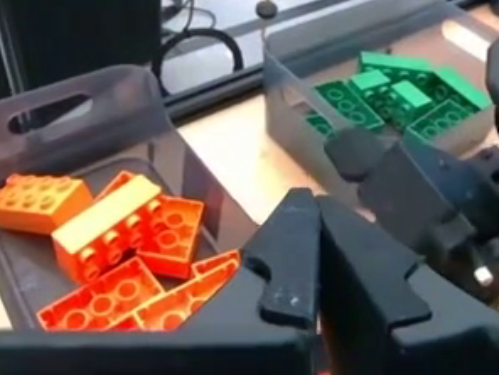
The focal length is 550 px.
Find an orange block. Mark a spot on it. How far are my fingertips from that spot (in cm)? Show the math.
Where the fingertips would meet: pixel (309, 227), depth ≈ 11.0 cm
Orange block: pixel (39, 201), depth ≈ 33.1 cm
Forward = object depth − fingertip depth = 33.1 − 11.0 = 22.1 cm
Right of the fingertips ≈ -14.3 cm
Down from the fingertips ≈ 2.4 cm
Distance = √(forward² + right² + down²) = √(22.1² + (-14.3)² + 2.4²) = 26.4 cm
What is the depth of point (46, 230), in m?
0.339
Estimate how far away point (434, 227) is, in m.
0.205
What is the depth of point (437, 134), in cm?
38.4
